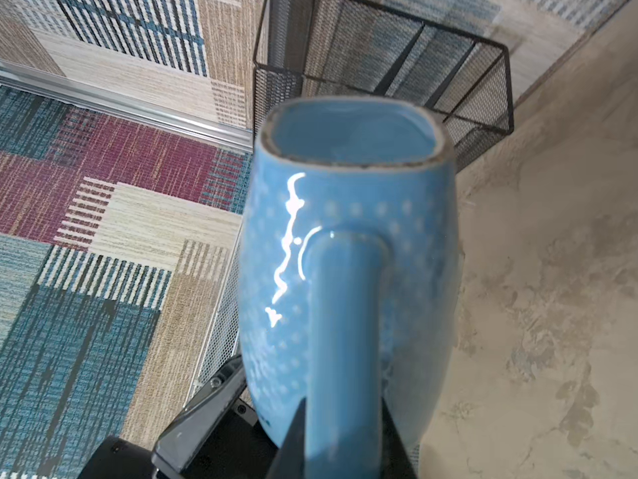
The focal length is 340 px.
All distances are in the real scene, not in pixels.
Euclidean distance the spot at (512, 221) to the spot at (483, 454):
29.1 centimetres
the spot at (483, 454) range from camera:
42.9 centimetres
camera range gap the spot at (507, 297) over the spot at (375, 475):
37.7 centimetres
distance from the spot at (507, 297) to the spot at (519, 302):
2.5 centimetres
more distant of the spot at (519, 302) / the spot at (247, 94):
the spot at (247, 94)
